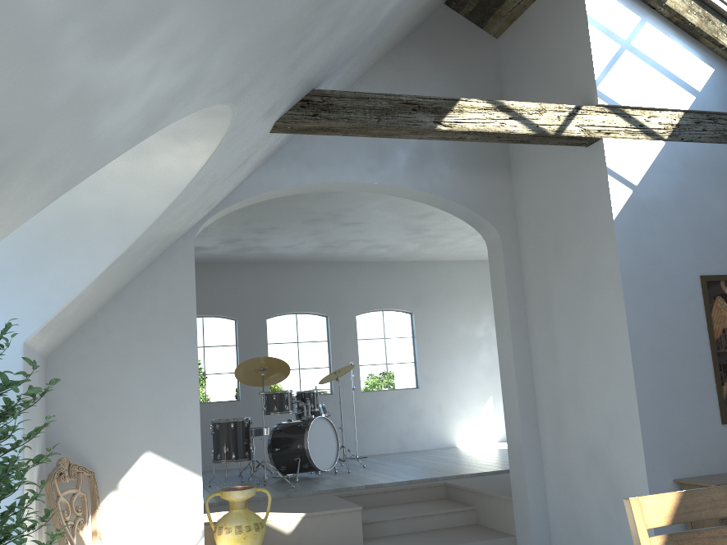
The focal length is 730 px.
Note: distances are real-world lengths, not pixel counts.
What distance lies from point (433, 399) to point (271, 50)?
8.97 meters

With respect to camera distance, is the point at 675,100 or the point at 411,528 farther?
the point at 411,528

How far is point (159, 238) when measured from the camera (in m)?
4.61

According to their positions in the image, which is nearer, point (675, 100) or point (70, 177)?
point (70, 177)

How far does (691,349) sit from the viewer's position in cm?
509

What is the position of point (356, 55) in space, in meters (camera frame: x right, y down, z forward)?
(-0.05, -1.45, 4.85)

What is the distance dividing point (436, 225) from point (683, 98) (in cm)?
407

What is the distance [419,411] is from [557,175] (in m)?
6.23

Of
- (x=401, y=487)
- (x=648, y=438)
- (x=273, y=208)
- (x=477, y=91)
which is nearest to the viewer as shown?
(x=648, y=438)

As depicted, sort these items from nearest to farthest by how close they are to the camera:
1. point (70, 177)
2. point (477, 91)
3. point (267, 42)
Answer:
point (70, 177)
point (267, 42)
point (477, 91)

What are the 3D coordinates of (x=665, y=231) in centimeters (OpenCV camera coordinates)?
(215, -30, 521)

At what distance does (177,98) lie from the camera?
244cm

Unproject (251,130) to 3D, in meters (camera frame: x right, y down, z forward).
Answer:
(-0.62, -0.79, 4.05)

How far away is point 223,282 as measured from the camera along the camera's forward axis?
34.9 ft

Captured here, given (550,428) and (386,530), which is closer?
(550,428)

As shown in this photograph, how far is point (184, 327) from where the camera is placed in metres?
5.30

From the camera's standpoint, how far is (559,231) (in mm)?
5716

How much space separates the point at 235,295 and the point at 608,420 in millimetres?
6594

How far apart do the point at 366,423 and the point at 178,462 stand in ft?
19.7

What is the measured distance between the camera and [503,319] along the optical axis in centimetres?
623

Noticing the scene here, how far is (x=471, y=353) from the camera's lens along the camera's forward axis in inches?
458

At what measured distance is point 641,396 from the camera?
490 centimetres

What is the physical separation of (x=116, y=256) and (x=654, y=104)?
393cm
